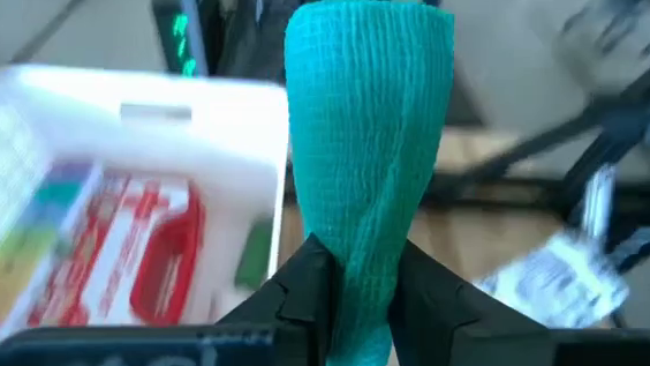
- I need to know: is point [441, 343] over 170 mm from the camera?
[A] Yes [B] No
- B
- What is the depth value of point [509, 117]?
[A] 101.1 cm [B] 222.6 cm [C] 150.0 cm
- B
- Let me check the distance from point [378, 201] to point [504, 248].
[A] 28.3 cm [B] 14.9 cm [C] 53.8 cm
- C
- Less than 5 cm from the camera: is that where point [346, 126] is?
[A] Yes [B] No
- B
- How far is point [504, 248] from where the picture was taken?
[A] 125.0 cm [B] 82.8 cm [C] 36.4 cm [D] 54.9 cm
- D
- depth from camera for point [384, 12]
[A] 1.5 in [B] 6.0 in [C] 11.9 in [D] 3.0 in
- D
